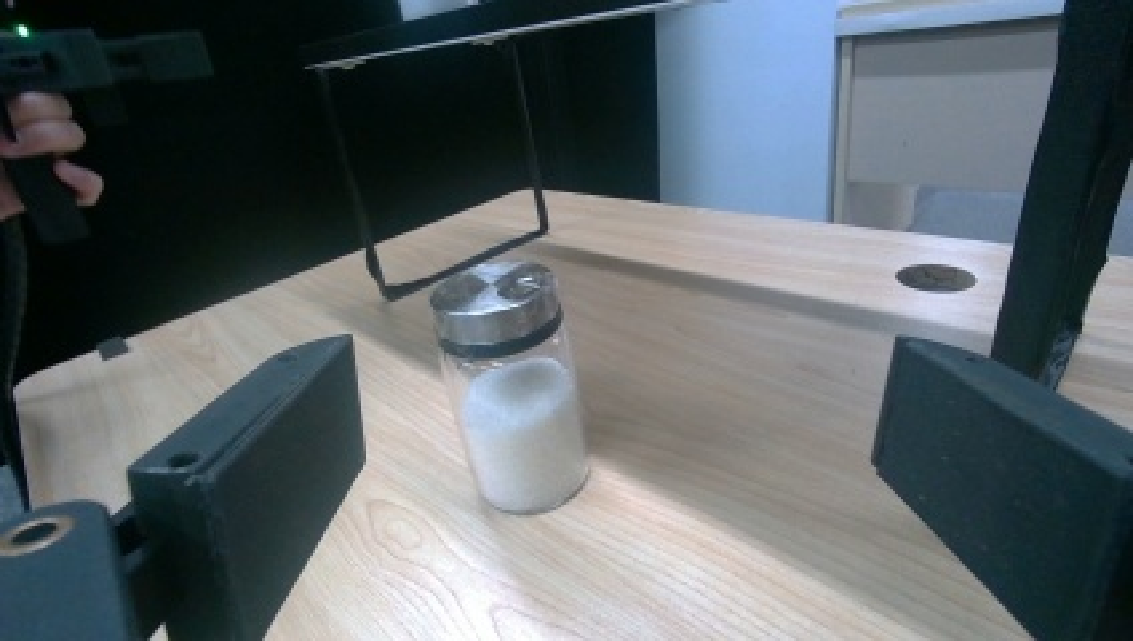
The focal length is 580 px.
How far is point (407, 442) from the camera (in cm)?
40.1
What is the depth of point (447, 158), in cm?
104.5
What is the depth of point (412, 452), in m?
0.390
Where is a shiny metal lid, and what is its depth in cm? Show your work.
Position in the image: (498, 308)
Edges: (434, 309), (559, 302)
Apparent span = √((559 - 434)² + (309 - 302)²) = 125 px
Physical span ≈ 6.1 cm
Distance = focal length × physical span / apparent span = 580 × 6.1 / 125 = 28.3 cm
